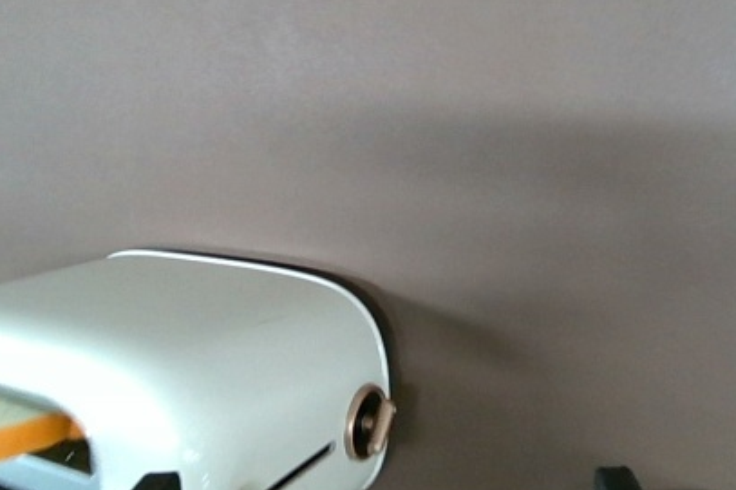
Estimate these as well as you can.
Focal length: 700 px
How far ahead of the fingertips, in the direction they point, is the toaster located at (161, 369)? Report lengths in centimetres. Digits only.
12.4

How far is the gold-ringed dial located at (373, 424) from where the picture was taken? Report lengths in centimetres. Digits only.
36.8

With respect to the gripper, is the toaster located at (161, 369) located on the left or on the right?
left

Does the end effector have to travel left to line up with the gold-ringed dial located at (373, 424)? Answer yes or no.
Yes.

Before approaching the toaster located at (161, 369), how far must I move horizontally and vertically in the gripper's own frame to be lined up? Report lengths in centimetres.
left 10.4 / down 2.1

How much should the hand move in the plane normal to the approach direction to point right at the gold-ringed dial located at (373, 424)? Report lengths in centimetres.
left 2.7 / down 7.8

